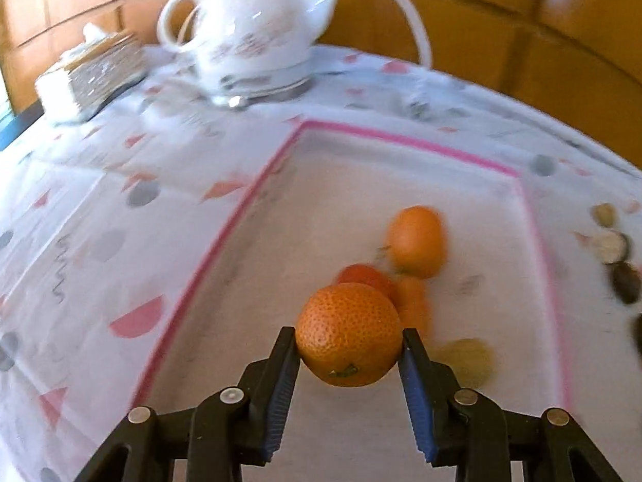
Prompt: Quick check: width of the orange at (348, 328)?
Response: ~3.6 cm

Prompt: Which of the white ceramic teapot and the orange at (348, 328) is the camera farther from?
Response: The white ceramic teapot

